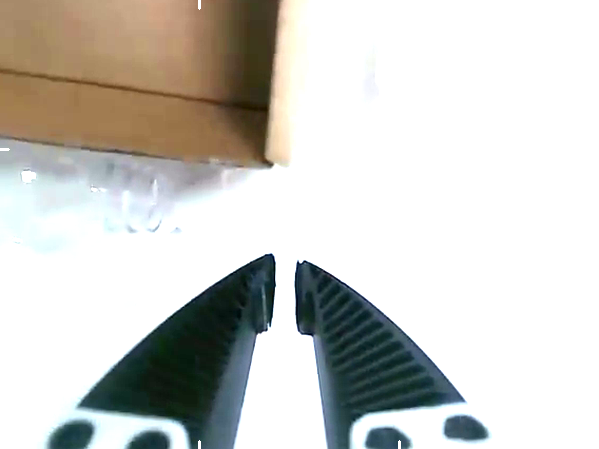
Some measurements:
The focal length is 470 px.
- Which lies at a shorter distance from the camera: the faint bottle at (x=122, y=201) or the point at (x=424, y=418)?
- The point at (x=424, y=418).
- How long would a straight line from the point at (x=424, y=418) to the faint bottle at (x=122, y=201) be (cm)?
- Roughly 13 cm.
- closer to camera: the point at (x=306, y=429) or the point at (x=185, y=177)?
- The point at (x=185, y=177).
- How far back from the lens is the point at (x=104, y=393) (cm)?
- Roughly 9 cm.
